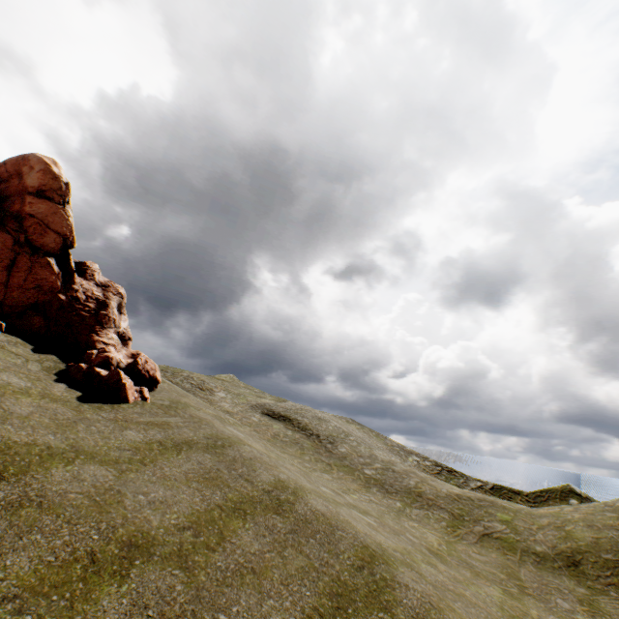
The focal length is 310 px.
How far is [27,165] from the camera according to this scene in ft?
45.8

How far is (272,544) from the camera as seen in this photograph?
24.2 ft

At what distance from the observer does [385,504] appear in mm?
20891

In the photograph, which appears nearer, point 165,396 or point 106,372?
point 106,372

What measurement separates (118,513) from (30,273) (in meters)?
12.0

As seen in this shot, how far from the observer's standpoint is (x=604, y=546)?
17.5 metres

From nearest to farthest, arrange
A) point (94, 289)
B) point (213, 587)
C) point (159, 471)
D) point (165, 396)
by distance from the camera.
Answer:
point (213, 587), point (159, 471), point (165, 396), point (94, 289)

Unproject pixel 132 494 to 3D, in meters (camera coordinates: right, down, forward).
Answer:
(-4.10, 4.30, 7.19)

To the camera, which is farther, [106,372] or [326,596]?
[106,372]

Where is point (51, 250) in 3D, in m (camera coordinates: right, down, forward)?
(-11.54, -2.66, 13.85)

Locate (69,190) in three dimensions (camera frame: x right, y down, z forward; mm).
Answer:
(-11242, -5587, 14477)

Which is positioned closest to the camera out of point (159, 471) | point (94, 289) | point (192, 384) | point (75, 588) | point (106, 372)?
point (75, 588)

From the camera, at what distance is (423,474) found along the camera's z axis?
28.8 metres

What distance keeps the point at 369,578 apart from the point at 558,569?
670 inches

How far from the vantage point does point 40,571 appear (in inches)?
193

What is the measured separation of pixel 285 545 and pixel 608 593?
18463mm

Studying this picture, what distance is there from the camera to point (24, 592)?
455 centimetres

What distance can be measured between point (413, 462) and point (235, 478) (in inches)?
1656

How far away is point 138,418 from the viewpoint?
422 inches

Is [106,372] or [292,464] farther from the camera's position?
[292,464]

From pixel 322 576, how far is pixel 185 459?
5009 millimetres

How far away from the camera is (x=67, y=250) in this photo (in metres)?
14.8

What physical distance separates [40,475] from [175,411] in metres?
5.94
